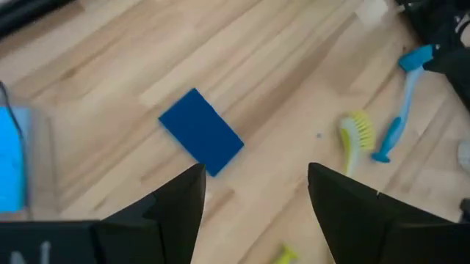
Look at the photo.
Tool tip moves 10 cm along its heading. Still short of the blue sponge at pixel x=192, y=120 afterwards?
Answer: Yes
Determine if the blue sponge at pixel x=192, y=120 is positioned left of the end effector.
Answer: Yes
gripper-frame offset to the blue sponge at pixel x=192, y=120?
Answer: Left: 6.9 cm, down: 3.4 cm, forward: 20.0 cm
